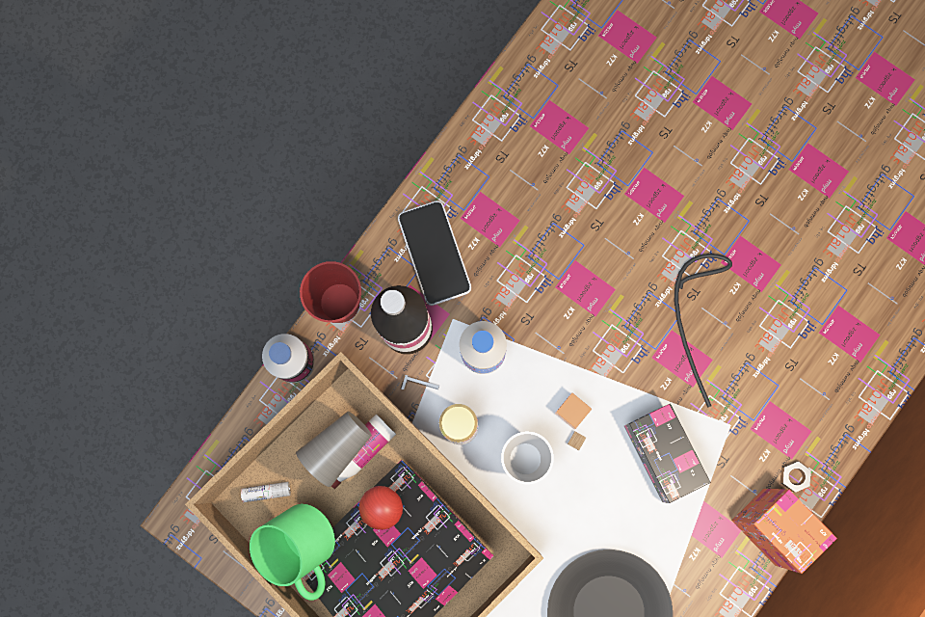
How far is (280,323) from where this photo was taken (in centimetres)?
287.8

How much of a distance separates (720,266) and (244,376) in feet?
4.206

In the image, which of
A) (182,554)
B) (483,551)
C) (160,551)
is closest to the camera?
(483,551)

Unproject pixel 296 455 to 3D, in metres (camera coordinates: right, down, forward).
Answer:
(-0.245, 0.217, 1.917)

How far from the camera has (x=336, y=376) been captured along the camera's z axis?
1906 mm

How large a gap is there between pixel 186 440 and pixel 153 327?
10.30 inches

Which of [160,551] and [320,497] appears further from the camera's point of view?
[160,551]

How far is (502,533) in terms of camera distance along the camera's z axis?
6.220ft

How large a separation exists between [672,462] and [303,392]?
0.526 m

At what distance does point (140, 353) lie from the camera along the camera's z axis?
2.876 m

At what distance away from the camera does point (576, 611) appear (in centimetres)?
187.8

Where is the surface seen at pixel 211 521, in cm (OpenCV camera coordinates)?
(-34.9, 29.5, 180.5)

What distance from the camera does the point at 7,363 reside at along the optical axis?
9.445ft

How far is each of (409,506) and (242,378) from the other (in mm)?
1134

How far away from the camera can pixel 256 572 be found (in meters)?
1.780

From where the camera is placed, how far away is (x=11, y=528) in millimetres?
2831
